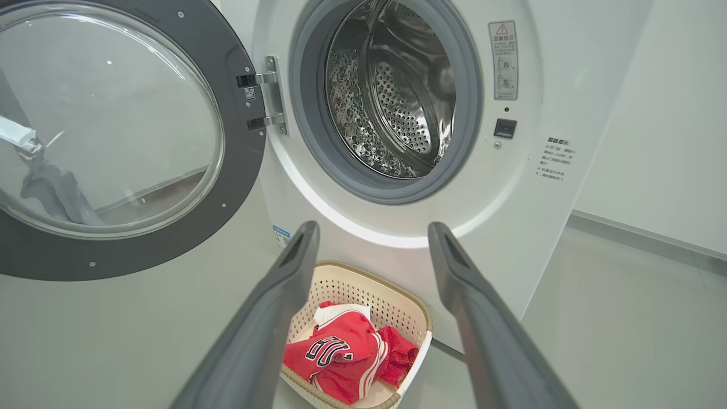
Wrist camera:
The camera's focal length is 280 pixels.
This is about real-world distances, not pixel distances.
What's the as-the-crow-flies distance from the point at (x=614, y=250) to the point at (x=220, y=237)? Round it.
118 cm

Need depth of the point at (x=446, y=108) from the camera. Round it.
66 cm

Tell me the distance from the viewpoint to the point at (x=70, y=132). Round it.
28 cm

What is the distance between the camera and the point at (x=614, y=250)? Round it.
79 cm

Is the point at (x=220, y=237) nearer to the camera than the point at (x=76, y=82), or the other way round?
the point at (x=76, y=82)

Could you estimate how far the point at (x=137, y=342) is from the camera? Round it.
56 cm

